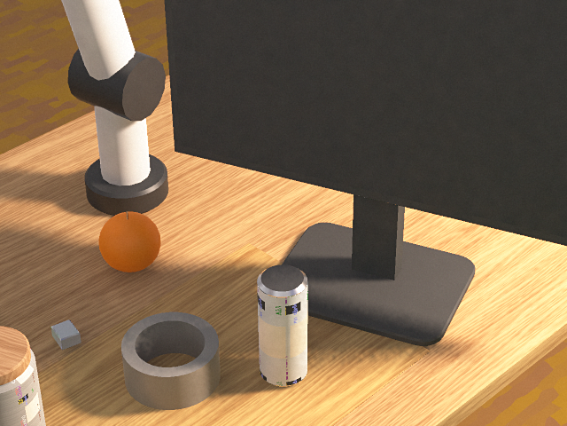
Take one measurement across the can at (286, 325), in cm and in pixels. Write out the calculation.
True span ≈ 5.1 cm
Endpoints: (259, 325), (306, 325)
Span in the image = 306 − 259 = 47 px
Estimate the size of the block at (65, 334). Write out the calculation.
True span ≈ 3.1 cm
Endpoints: (61, 322), (70, 346)
Span in the image = √((70 − 61)² + (346 − 322)²) = 26 px
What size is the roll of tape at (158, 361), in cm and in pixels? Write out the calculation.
True span ≈ 10.3 cm
Endpoints: (123, 363), (219, 358)
Span in the image = √((219 − 123)² + (363 − 358)²) = 96 px
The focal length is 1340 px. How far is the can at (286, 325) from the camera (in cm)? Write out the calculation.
Depth = focal length × true span / span in the image = 1340 × 5.1 / 47 = 145.4 cm
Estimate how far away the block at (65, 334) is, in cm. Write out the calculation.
Depth = focal length × true span / span in the image = 1340 × 3.1 / 26 = 159.8 cm
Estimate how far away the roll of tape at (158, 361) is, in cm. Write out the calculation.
Depth = focal length × true span / span in the image = 1340 × 10.3 / 96 = 143.8 cm
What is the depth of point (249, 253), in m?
1.653
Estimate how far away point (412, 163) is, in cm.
147.4
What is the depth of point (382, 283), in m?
1.587
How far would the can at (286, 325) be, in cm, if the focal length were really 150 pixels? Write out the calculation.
Depth = focal length × true span / span in the image = 150 × 5.1 / 47 = 16.3 cm
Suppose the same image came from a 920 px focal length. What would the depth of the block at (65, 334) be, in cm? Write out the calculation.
Depth = focal length × true span / span in the image = 920 × 3.1 / 26 = 109.7 cm
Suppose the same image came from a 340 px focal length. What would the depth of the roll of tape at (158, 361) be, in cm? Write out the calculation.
Depth = focal length × true span / span in the image = 340 × 10.3 / 96 = 36.5 cm
